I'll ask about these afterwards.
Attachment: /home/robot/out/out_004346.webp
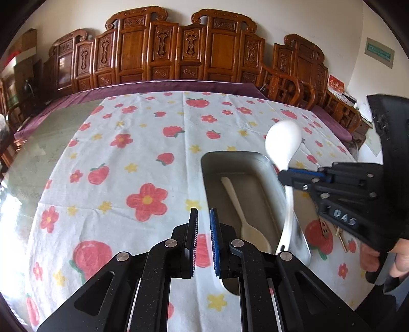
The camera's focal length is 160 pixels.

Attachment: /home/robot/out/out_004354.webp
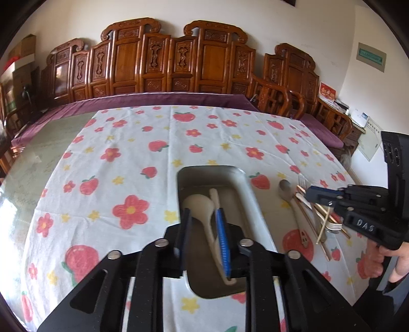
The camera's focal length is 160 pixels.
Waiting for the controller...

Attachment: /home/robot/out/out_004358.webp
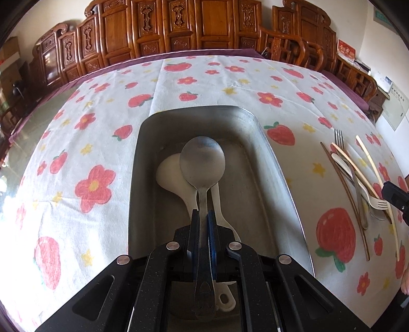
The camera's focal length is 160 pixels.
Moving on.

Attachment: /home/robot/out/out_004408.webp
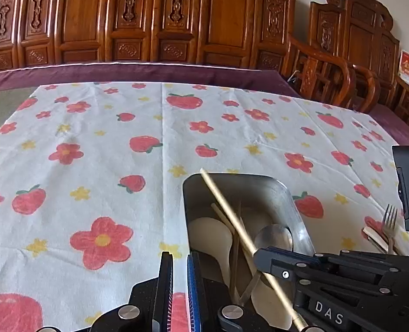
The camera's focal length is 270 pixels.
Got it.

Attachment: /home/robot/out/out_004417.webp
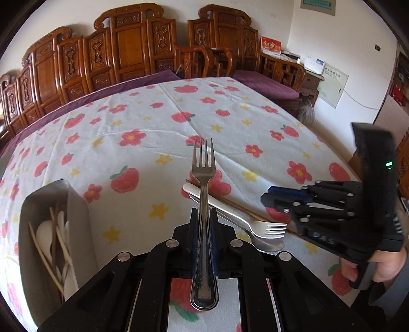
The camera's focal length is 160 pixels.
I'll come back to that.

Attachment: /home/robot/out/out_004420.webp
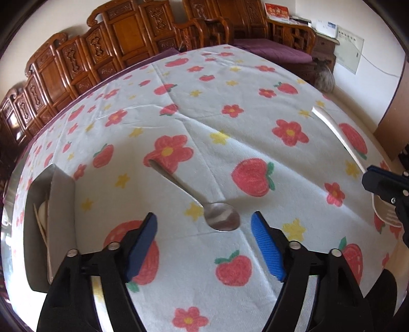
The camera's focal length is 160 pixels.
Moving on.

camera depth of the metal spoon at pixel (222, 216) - 158 millimetres
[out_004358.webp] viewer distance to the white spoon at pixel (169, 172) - 157 millimetres
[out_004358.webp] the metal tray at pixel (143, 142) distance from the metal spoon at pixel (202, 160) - 63 millimetres
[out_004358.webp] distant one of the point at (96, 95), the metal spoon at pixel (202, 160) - The point at (96, 95)
